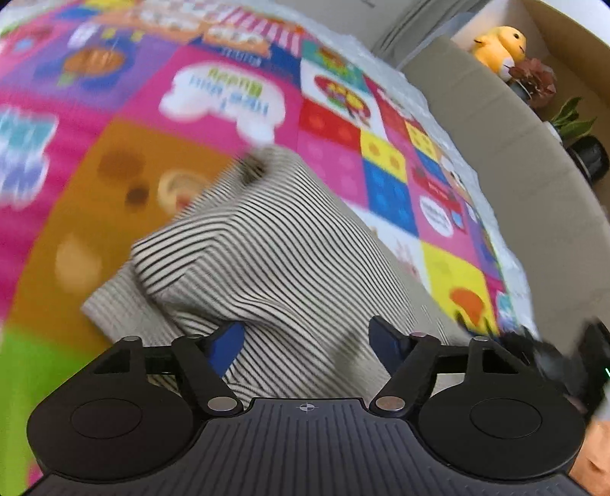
**Question:** Estimate the camera's range to the yellow plush toy at (499, 45). Reply in plain English.
**Answer:** The camera is 82.0 centimetres from the yellow plush toy at (499, 45).

**Question:** Quick one: the beige sofa at (495, 133) or the point at (128, 252), which is farther out from the camera? Reply in plain English.
**Answer:** The beige sofa at (495, 133).

**Question:** Of the two, the bright patchwork play mat at (114, 183) and the point at (422, 468), which is closest to the camera? Reply in plain English.
**Answer:** The point at (422, 468).

**Question:** Could you estimate how far the point at (97, 306) is from the camera? Reply in plain English.
**Answer:** The depth is 11.7 centimetres.

**Question:** Is the point at (185, 350) further away from the camera than the point at (317, 7)? Reply YES or NO.
**Answer:** NO.

**Question:** Does the point at (397, 342) lie farther from the camera than the point at (165, 165)? Reply YES or NO.
**Answer:** NO.

